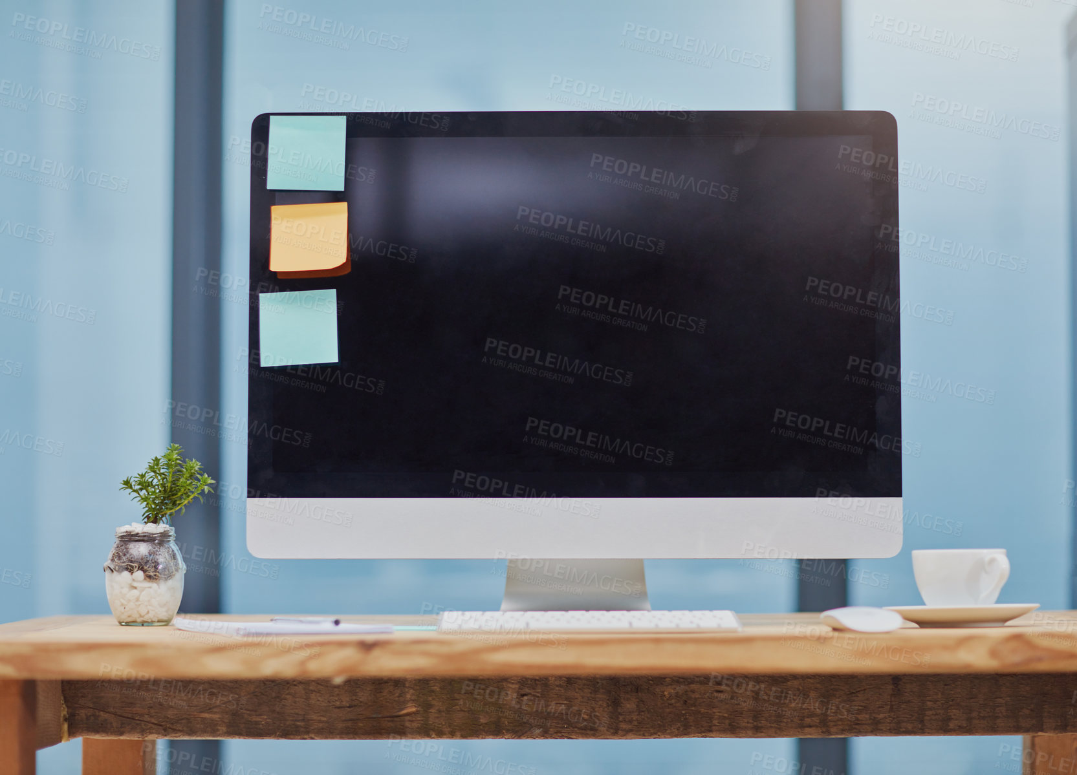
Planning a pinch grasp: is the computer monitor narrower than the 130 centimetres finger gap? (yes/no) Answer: Yes.
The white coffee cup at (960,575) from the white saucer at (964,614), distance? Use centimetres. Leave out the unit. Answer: 8.4
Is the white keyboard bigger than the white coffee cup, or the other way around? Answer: white keyboard
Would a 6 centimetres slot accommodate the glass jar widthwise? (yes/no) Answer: No.
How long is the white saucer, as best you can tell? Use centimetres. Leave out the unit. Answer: 13.7
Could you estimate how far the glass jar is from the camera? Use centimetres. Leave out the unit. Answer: 117.5
